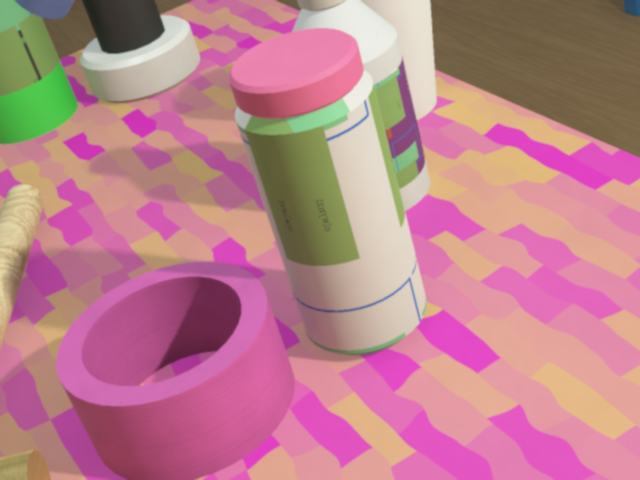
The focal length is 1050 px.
Nearer to camera: the point at <255, 343>, or the point at <332, 22>?
Options: the point at <255, 343> | the point at <332, 22>
-> the point at <255, 343>
How far away does the jar located at <329, 188> sit from the point where this was shot?
Options: 35 in | 17 in
-> 17 in
Could you estimate how far the point at <191, 282> is from the camera?
Options: 20 in | 44 in
-> 20 in
Does the point at <269, 84> fall at a range of less than 9 in from the camera?
Options: No | Yes
-> No
Camera-to-point at <481, 44> range?
Options: 104 in | 64 in
-> 104 in
Checking: how far is the jar located at <329, 188> from the point at <152, 370>?
Options: 1 in | 2 in | 4 in | 6 in
-> 6 in
how far away is the point at <152, 370> from the camera in this shot
Options: 12 in | 21 in
-> 21 in
Under 10 in from the camera, the point at <498, 186>?
Options: Yes | No
-> No
